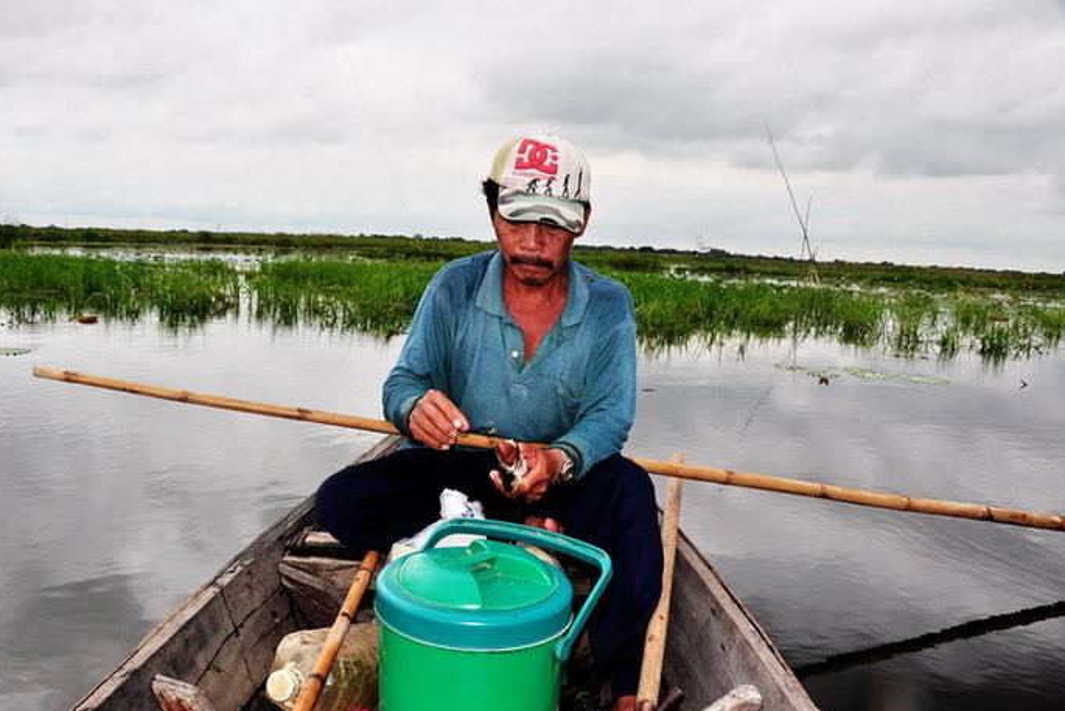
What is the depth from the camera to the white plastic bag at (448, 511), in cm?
250.6
